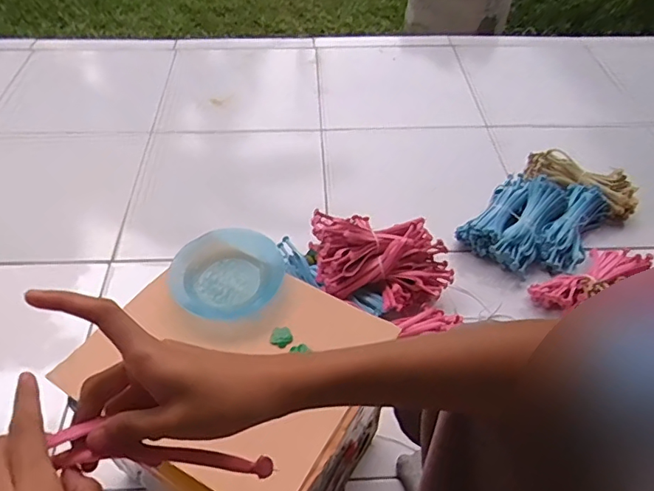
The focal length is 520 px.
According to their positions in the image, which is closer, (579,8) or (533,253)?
(533,253)

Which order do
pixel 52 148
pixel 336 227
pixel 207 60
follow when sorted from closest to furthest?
pixel 336 227, pixel 52 148, pixel 207 60

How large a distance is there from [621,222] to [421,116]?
2.128 ft

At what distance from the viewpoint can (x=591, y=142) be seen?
1226 millimetres

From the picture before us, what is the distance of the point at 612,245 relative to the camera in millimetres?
982

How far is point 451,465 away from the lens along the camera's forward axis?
1.245ft

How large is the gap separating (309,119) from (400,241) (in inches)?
40.11

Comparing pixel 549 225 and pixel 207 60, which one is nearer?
pixel 549 225

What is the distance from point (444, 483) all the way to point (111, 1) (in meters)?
2.21

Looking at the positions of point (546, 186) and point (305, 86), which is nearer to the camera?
point (546, 186)

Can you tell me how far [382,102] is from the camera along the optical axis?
4.804 feet

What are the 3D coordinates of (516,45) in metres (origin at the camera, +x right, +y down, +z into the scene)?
(0.508, -0.537, 1.409)

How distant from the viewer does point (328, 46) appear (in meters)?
1.41

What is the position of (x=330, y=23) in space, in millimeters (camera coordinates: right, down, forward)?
(13, -877, 2079)

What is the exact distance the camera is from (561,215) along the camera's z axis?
3.091 ft

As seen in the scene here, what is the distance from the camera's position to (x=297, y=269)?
899 millimetres

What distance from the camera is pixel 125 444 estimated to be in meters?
0.29

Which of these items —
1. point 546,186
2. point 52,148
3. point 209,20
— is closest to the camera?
point 546,186

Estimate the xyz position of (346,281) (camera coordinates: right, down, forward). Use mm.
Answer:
(31, 58, 841)

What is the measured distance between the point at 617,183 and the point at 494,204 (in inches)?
9.83

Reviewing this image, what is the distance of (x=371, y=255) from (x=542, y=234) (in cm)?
30.5

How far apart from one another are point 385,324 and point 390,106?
1.00m

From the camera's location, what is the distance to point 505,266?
90.9 cm
